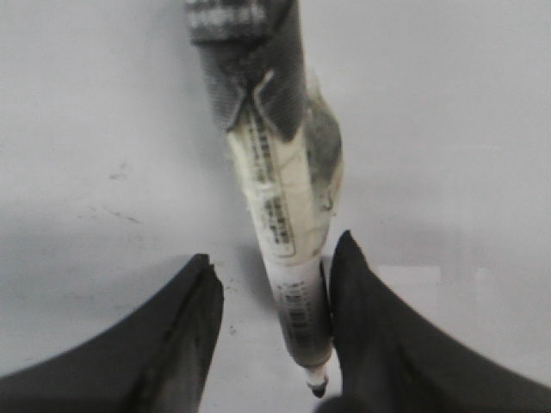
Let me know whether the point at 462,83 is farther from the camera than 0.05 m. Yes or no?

yes

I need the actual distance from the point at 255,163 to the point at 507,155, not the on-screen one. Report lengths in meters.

0.074

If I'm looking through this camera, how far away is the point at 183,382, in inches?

3.2

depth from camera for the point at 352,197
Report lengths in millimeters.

120

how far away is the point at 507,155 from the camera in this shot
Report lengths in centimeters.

11.5

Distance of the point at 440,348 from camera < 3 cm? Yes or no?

no

